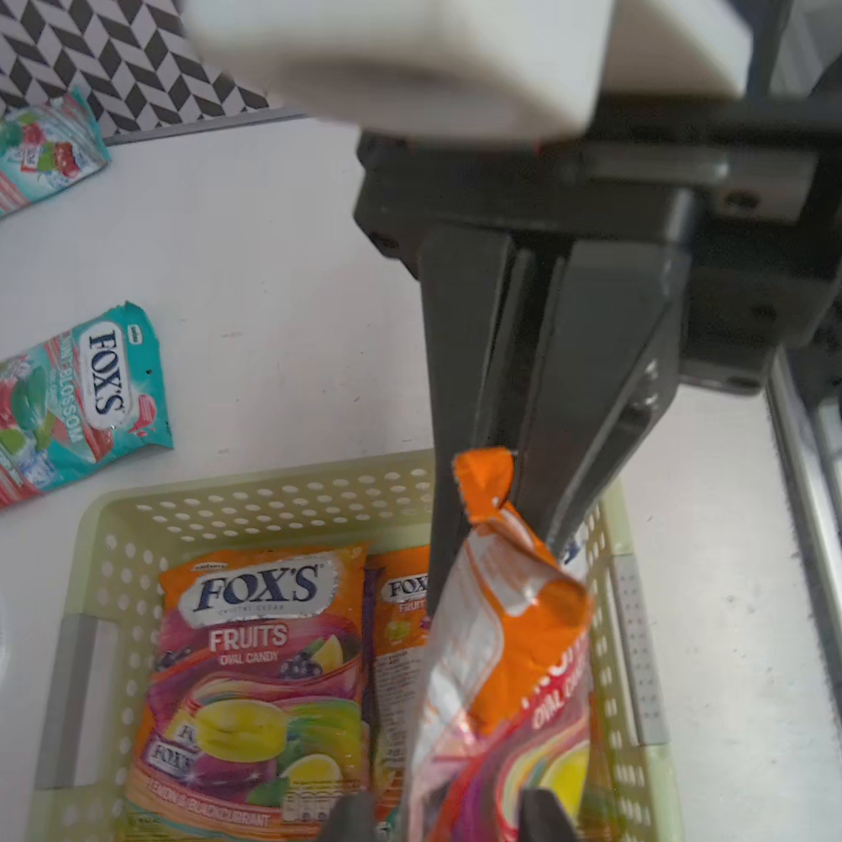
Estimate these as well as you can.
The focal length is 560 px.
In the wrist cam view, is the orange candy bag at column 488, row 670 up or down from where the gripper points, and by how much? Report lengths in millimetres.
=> 17 millimeters up.
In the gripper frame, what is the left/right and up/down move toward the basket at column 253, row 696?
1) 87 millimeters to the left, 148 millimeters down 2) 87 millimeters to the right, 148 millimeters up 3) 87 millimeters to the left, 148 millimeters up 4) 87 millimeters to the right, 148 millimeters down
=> 1
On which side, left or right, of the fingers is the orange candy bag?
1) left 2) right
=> 2
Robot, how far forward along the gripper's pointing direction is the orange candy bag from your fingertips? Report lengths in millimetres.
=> 11 millimeters.
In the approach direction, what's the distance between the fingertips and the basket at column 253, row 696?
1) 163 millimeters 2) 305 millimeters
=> 1
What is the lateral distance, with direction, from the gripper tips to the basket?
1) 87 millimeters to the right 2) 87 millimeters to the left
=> 2
